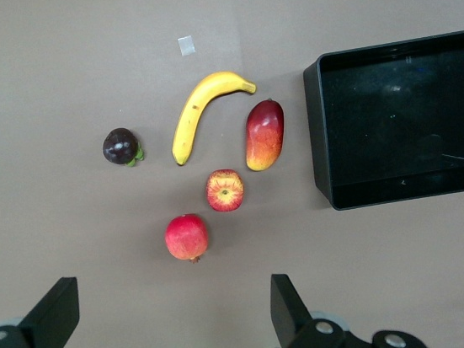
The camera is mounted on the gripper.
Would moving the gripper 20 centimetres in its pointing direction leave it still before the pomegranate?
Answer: Yes
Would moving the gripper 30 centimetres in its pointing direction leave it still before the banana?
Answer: Yes
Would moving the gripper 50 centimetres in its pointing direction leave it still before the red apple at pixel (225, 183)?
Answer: No
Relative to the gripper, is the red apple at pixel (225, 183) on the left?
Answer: No
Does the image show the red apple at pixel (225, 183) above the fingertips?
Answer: Yes
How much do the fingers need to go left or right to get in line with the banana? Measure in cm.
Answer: Right 4.8 centimetres
